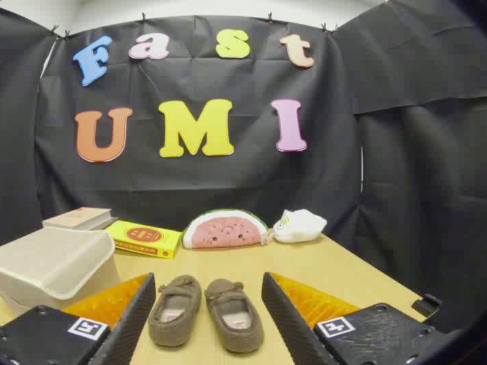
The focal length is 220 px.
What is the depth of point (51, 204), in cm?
99.2
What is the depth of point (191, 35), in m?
1.03
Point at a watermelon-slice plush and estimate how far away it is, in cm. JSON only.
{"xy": [222, 227], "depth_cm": 72.6}
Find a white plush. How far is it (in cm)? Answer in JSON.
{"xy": [300, 226], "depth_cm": 70.8}
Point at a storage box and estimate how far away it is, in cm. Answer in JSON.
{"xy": [47, 270], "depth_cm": 23.2}
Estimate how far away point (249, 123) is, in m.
1.05
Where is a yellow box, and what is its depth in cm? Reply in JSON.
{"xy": [140, 239], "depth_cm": 68.2}
